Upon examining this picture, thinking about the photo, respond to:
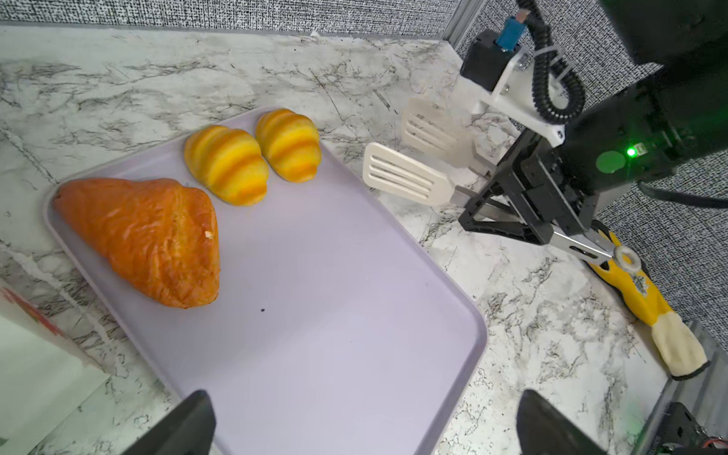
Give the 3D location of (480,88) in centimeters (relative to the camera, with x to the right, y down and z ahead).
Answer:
(8.9, -9.9, 23.7)

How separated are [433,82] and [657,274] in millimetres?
532

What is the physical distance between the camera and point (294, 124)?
34.5 cm

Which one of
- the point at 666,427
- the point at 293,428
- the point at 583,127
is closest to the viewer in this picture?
the point at 583,127

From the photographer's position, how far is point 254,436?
0.239 m

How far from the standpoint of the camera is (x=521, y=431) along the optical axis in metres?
0.088

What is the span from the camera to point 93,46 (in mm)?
358

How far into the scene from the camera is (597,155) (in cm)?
20.8

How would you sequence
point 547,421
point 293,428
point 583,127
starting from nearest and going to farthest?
1. point 547,421
2. point 583,127
3. point 293,428

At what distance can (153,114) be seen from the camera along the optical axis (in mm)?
346

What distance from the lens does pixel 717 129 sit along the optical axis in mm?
168

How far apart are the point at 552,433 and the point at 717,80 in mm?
202

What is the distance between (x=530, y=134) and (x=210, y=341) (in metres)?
0.307

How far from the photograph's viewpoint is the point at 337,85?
0.491m

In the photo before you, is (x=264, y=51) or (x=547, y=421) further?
(x=264, y=51)

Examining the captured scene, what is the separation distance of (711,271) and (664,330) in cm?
17.2

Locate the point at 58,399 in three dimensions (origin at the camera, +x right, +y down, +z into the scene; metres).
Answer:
(-0.180, 0.094, 0.181)

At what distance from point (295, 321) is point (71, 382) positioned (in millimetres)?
154

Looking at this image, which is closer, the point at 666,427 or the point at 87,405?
the point at 87,405

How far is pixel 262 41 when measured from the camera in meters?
0.473

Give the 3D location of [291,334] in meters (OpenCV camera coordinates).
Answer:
(-0.066, 0.093, 0.284)

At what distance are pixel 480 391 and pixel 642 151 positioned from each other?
0.832 feet

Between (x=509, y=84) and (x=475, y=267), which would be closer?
(x=509, y=84)
